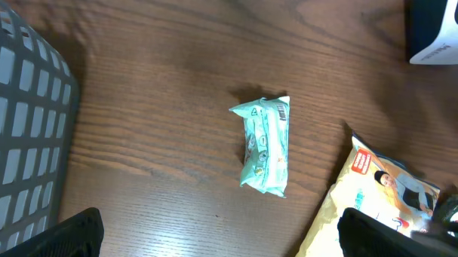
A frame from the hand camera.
Q1. how far till the fingertips are even with the small teal pack at (265, 143)
A1. about 178 mm

Q2. How much lateral travel brings the tool tip in line with the small teal pack at (265, 143)?
A2. right 55 mm

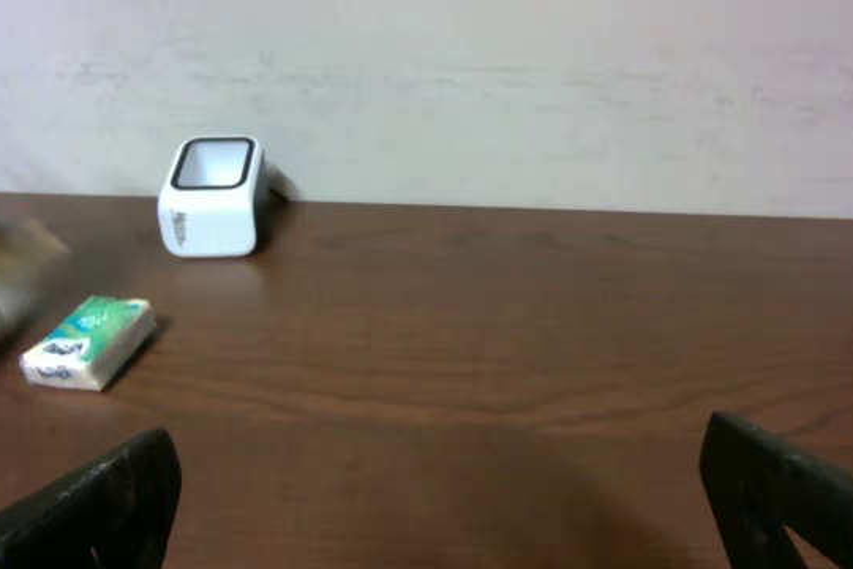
Q3. how far till the fingertips are even with the scanner at (214, 193)
A3. about 387 mm

Q4. How much lateral travel brings the tool tip in line with the scanner at (214, 193)?
A4. left 201 mm

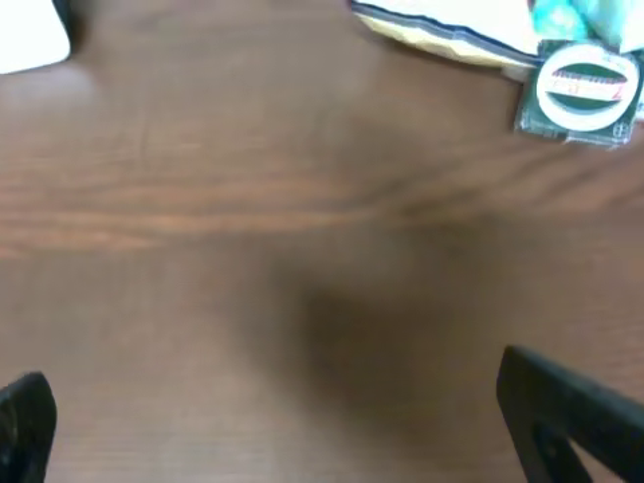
Q5. how far till the fingertips are even with the snack bag at (442, 27)
A5. about 251 mm

Q6. How much lateral travel brings the tool tip in line with the scanner at (7, 32)?
A6. left 222 mm

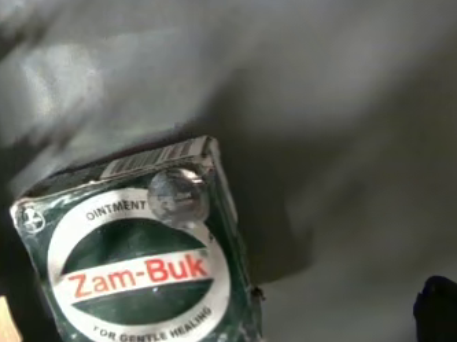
Q7. how far till the fingertips are even with the Zam-Buk box at (140, 261)
A7. about 33 mm

Q8. How much lateral travel brings the tool tip in line with the Zam-Buk box at (140, 261)?
A8. left 16 mm

